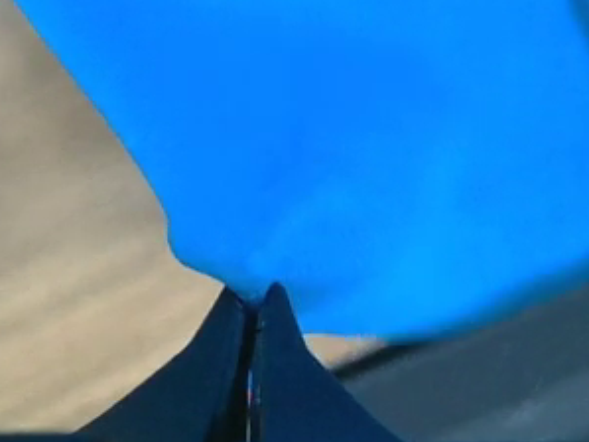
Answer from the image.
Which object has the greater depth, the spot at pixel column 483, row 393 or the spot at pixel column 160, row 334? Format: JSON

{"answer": "spot at pixel column 483, row 393"}

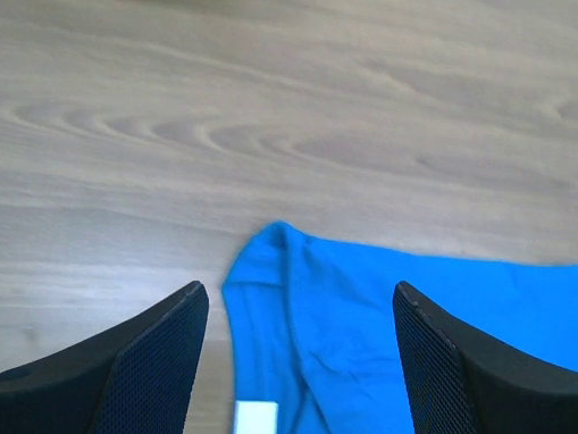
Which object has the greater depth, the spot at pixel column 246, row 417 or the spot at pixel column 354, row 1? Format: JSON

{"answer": "spot at pixel column 354, row 1"}

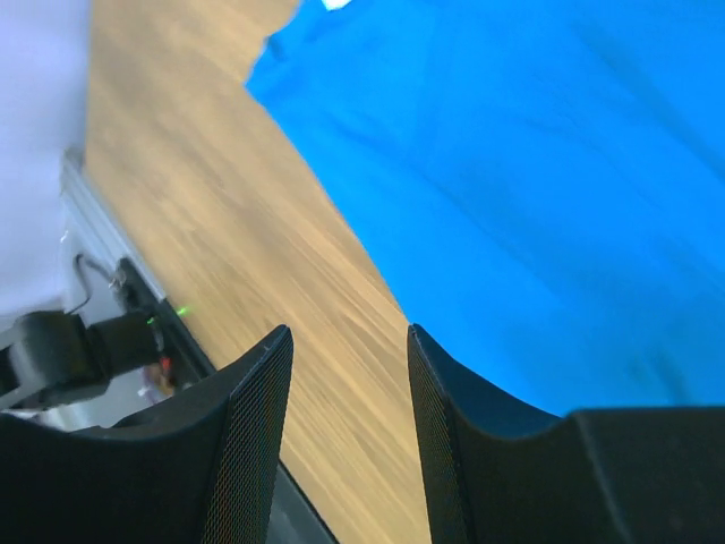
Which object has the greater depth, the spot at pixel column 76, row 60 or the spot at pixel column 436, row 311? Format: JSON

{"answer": "spot at pixel column 76, row 60"}

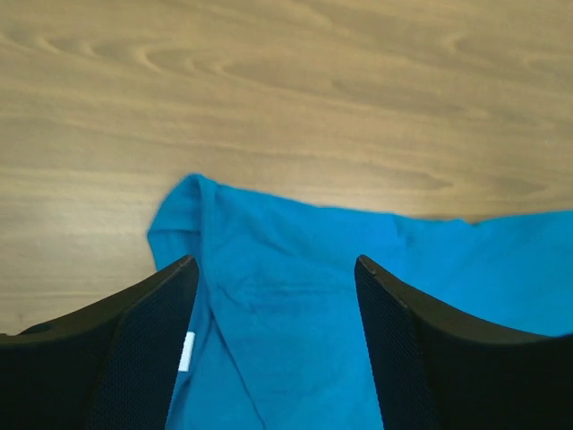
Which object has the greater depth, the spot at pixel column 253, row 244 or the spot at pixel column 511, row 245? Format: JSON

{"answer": "spot at pixel column 511, row 245"}

